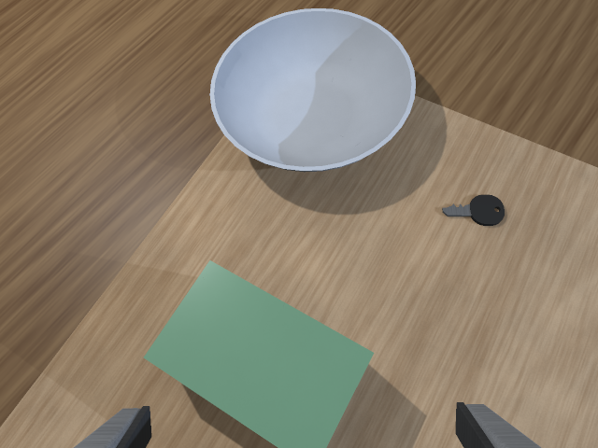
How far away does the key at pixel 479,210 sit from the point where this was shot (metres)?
0.301 m.
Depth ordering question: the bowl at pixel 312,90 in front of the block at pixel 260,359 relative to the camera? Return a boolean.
False
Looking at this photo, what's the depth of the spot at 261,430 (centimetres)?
21.6 cm.
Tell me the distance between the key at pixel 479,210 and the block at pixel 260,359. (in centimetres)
17.7 cm.
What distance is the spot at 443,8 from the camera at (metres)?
0.383 m.
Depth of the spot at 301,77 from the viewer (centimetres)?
35.8 cm.
